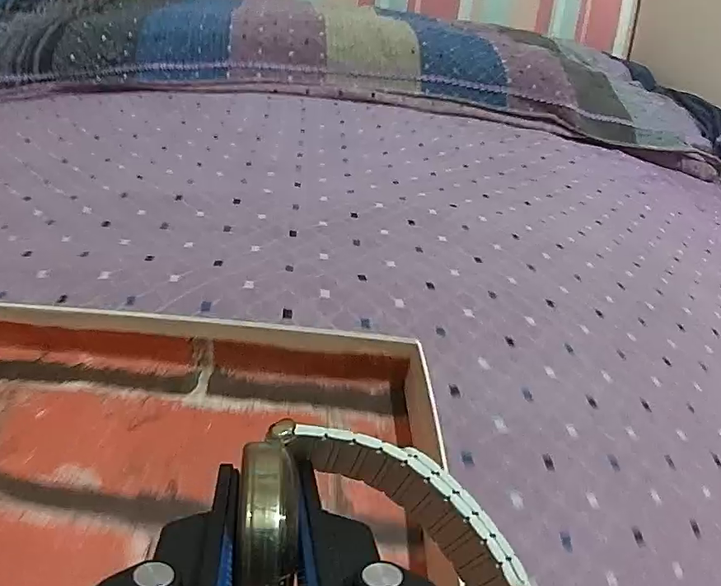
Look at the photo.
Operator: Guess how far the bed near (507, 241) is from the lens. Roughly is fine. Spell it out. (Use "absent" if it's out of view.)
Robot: forty-eight centimetres
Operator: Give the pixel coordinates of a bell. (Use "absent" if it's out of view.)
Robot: absent
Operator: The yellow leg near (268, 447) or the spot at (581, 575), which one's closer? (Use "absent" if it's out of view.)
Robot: absent
